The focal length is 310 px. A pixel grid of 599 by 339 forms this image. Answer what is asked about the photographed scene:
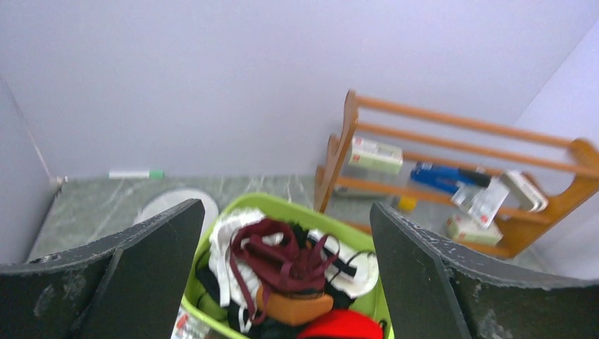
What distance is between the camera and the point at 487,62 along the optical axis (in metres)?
0.709

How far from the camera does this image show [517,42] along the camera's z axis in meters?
0.687

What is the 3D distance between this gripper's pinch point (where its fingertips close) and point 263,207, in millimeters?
506

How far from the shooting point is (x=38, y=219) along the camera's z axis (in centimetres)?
61.9

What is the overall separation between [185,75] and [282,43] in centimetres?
20.0

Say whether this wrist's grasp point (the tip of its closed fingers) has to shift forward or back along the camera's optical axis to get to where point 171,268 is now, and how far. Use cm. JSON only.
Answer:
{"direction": "back", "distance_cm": 3.7}

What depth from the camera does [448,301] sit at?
0.072 metres

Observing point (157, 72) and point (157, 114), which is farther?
point (157, 114)

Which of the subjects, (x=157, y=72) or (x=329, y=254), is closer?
(x=329, y=254)

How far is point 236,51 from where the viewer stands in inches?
22.96

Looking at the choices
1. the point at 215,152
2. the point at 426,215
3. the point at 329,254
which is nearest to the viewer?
the point at 329,254

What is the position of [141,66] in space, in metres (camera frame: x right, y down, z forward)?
(-0.295, -0.196, 0.568)

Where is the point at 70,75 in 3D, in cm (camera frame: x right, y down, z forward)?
(-41.9, -17.7, 55.4)

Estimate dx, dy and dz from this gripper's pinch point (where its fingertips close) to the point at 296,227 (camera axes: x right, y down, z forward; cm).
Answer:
(0.1, 9.1, 43.9)

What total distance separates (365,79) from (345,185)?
251 millimetres

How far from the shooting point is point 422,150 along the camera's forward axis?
0.770 meters

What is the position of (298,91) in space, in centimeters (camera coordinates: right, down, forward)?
(-0.1, -17.5, 66.7)

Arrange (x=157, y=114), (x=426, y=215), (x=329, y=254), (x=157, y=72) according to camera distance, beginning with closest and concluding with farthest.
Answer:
(x=329, y=254) → (x=157, y=72) → (x=157, y=114) → (x=426, y=215)

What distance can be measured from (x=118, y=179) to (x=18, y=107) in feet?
0.735

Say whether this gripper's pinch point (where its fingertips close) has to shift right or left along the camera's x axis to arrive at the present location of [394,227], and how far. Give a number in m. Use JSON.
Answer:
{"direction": "right", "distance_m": 0.041}

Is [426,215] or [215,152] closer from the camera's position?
[215,152]

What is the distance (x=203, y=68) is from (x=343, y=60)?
28.5cm

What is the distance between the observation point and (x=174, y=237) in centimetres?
11.6

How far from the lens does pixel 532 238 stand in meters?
0.671

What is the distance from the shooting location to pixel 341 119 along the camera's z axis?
0.738 meters

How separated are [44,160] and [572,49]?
4.093ft

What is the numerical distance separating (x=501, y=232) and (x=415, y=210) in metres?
0.207
